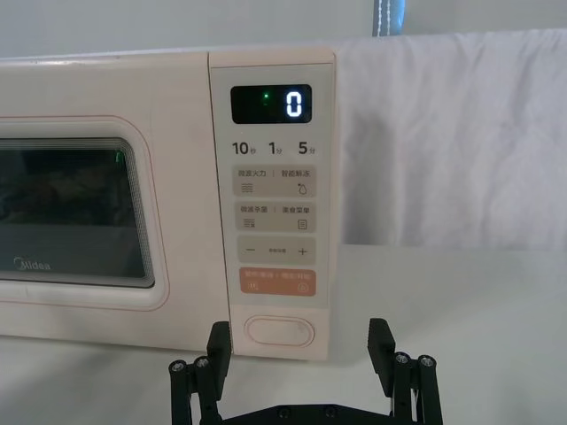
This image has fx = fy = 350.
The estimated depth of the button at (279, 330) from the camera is 28.3 cm.
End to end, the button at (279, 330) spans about 5.6 cm.
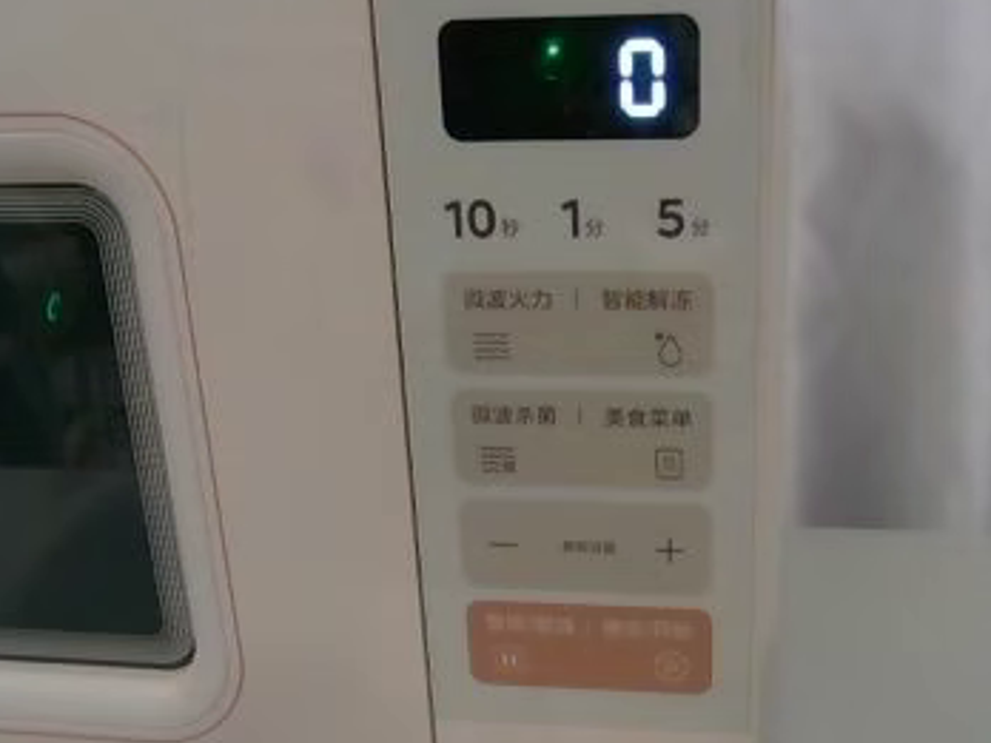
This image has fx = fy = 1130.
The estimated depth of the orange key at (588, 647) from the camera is 26.7 cm.
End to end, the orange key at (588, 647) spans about 5.8 cm.
